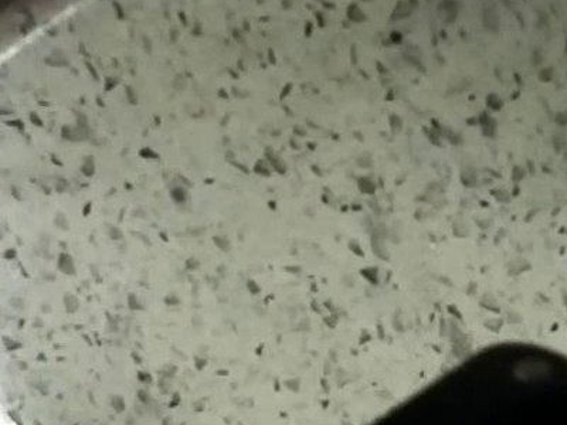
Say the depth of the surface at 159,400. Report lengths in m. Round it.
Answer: 0.23 metres from the camera.
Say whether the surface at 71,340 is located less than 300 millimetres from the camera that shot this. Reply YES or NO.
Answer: YES
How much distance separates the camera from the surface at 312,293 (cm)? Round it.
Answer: The camera is 22 centimetres from the surface at 312,293.
